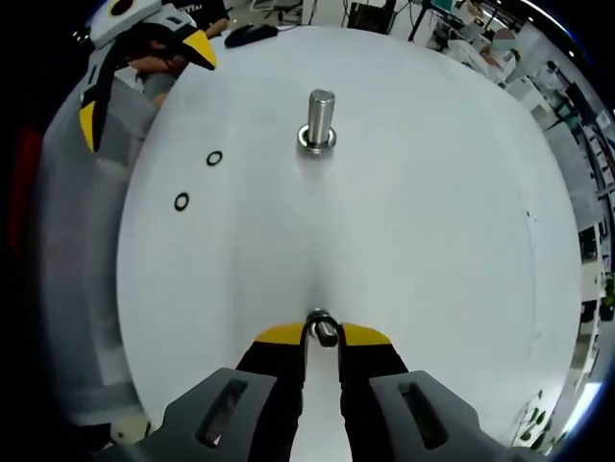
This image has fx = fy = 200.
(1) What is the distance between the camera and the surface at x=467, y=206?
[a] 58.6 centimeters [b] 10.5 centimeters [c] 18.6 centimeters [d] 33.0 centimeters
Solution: c
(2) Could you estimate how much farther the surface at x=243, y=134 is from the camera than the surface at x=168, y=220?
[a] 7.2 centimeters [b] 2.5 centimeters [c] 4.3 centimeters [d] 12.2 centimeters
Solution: b
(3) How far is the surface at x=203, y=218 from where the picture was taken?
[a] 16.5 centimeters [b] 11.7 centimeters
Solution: a
